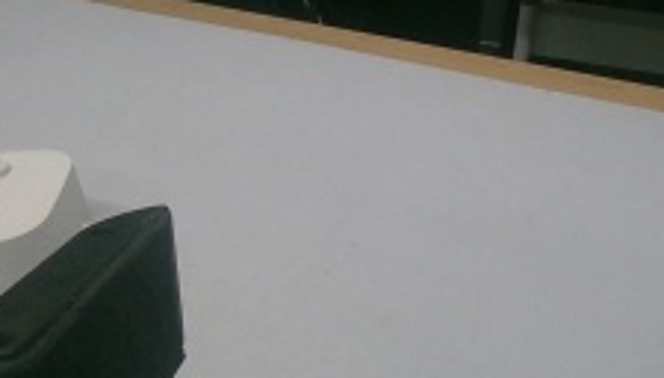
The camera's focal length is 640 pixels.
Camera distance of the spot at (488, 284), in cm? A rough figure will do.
25cm.

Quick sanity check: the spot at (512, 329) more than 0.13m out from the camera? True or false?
True.

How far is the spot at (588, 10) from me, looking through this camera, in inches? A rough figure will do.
66in.

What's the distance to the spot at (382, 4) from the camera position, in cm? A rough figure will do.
218cm.

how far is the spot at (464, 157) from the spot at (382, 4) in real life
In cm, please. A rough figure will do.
194cm.

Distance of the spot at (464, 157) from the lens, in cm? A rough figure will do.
34cm.

